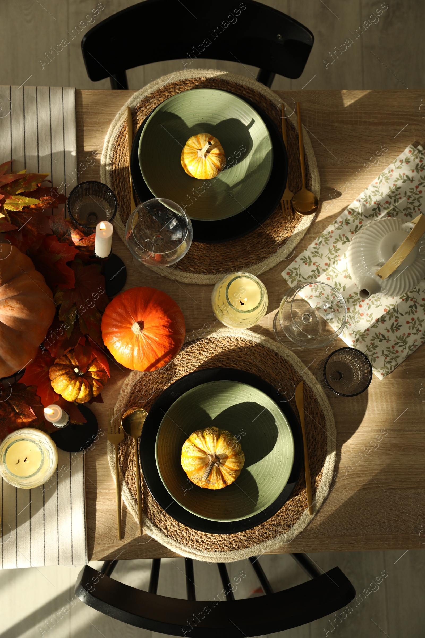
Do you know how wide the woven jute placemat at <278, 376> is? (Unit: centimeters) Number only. 38.6
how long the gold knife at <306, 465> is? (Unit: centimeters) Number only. 21.9
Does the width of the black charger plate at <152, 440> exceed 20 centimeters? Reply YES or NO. YES
